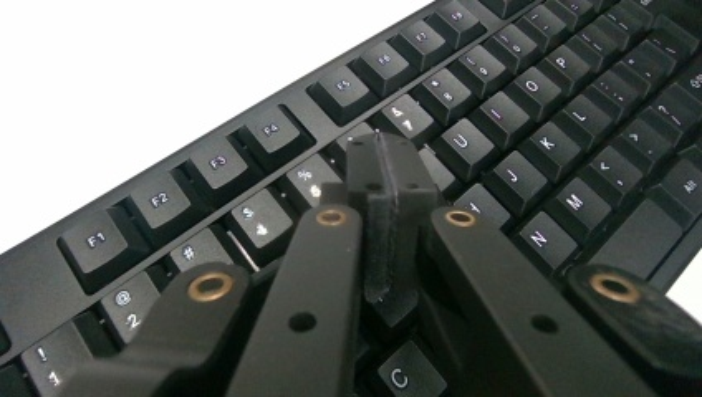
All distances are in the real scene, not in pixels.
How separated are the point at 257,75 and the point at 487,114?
9.4 cm

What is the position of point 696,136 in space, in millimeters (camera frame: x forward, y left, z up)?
(131, -127, 23)

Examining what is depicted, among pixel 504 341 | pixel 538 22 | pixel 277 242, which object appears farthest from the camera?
pixel 538 22

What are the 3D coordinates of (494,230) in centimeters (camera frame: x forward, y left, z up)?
(7.2, -2.9, -0.7)

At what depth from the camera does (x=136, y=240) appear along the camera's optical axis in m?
0.098

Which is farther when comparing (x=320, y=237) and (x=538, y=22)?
(x=538, y=22)

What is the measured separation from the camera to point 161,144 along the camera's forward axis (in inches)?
5.29

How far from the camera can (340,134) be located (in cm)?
11.8

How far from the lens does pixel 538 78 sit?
0.434ft

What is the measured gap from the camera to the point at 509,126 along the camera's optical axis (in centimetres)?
12.2

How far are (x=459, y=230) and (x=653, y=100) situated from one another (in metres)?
0.123

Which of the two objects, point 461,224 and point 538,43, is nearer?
point 461,224

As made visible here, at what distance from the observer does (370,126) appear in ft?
0.394

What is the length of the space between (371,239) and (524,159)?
6.7 cm

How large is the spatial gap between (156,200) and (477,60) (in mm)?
120

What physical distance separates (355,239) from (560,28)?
13.5cm

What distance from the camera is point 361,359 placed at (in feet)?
0.297

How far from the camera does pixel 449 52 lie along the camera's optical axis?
0.454 feet

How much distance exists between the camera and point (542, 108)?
0.418 feet

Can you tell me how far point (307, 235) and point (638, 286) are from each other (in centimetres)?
6.0

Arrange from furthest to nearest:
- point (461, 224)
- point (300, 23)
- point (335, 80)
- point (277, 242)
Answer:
point (300, 23) → point (335, 80) → point (277, 242) → point (461, 224)

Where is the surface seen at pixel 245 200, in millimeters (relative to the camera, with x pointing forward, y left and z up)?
(103, 30, -1)

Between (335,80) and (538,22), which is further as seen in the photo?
(538,22)
